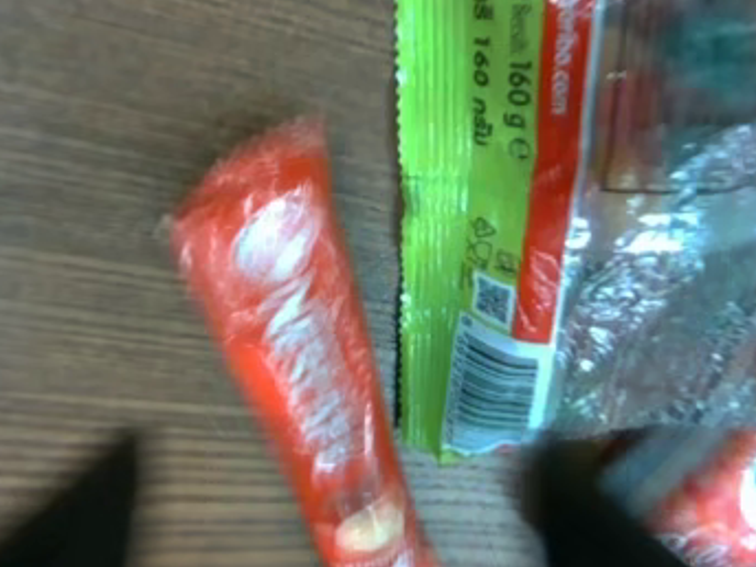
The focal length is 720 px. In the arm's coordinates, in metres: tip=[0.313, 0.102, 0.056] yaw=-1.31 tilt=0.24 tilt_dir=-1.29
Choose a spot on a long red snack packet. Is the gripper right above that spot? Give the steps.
Long red snack packet: pixel (264, 260)
Spot straight below the gripper: (285, 298)
Error right in the picture ≈ -0.004 m
Error up in the picture ≈ 0.008 m
Picture right, in the arm's axes = (cos(yaw), sin(yaw)) = (cos(-1.31), sin(-1.31)) = (0.258, -0.966)
Picture up, in the arm's axes = (-sin(yaw), cos(yaw)) = (0.966, 0.258)
Move = error right × picture right + error up × picture up = -0.004 × (0.258, -0.966) + 0.008 × (0.966, 0.258) = (0.007, 0.006) m
New position = tip + move = (0.313, 0.102) + (0.007, 0.006) = (0.320, 0.108) m
Distance to move = √(0.007² + 0.006²) = 0.009 m
Lined up (within 0.02 m)? 0.009 < 0.02, so yes
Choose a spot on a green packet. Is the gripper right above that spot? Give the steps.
Green packet: pixel (680, 29)
Spot straight below the gripper: (285, 298)
Error right in the picture ≈ 0.065 m
Error up in the picture ≈ 0.049 m
Picture right, in the arm's axes = (cos(yaw), sin(yaw)) = (cos(-1.31), sin(-1.31)) = (0.258, -0.966)
Picture up, in the arm's axes = (-sin(yaw), cos(yaw)) = (0.966, 0.258)
Move = error right × picture right + error up × picture up = 0.065 × (0.258, -0.966) + 0.049 × (0.966, 0.258) = (0.064, -0.050) m
New position = tip + move = (0.313, 0.102) + (0.064, -0.050) = (0.377, 0.052) m
Distance to move = √(0.064² + (-0.050)²) = 0.081 m
Lined up (within 0.02 m)? 0.081 ≥ 0.02, so no
